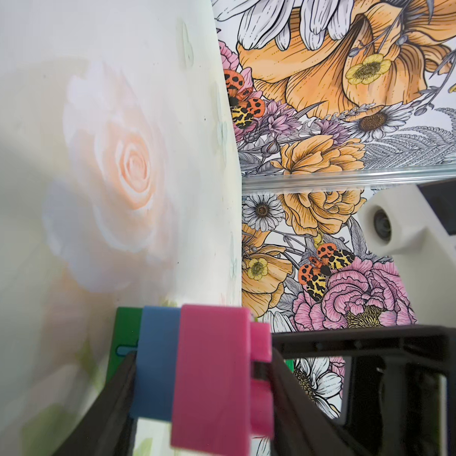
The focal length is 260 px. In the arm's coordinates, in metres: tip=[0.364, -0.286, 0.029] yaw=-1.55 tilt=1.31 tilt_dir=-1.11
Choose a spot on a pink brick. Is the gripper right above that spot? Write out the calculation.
Pink brick: pixel (214, 375)
Spot straight below the gripper: (134, 353)
Error right in the picture ≈ -0.021 m (measured parallel to the ground, though from here the point appears right of the landing spot)
Error up in the picture ≈ 0.010 m (measured parallel to the ground, though from here the point appears below the landing spot)
Picture right, in the arm's axes = (cos(yaw), sin(yaw)) = (cos(-1.55), sin(-1.55)) = (0.021, -1.000)
Picture up, in the arm's axes = (-sin(yaw), cos(yaw)) = (1.000, 0.021)
Move = error right · picture right + error up · picture up = -0.021 · (0.021, -1.000) + 0.010 · (1.000, 0.021) = (0.010, 0.021) m
Target = tip + move = (0.364, -0.286) + (0.010, 0.021) = (0.374, -0.265) m
Distance to move = √(0.010² + 0.021²) = 0.023 m
Lined up (within 0.02 m)? 0.023 ≥ 0.02, so no
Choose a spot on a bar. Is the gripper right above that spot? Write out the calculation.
Bar: pixel (159, 356)
Spot straight below the gripper: (134, 353)
Error right in the picture ≈ -0.018 m (measured parallel to the ground, though from here the point appears right of the landing spot)
Error up in the picture ≈ 0.011 m
Picture right, in the arm's axes = (cos(yaw), sin(yaw)) = (cos(-1.55), sin(-1.55)) = (0.021, -1.000)
Picture up, in the arm's axes = (-sin(yaw), cos(yaw)) = (1.000, 0.021)
Move = error right · picture right + error up · picture up = -0.018 · (0.021, -1.000) + 0.011 · (1.000, 0.021) = (0.011, 0.018) m
Target = tip + move = (0.364, -0.286) + (0.011, 0.018) = (0.375, -0.268) m
Distance to move = √(0.011² + 0.018²) = 0.021 m
Lined up (within 0.02 m)? 0.021 ≥ 0.02, so no
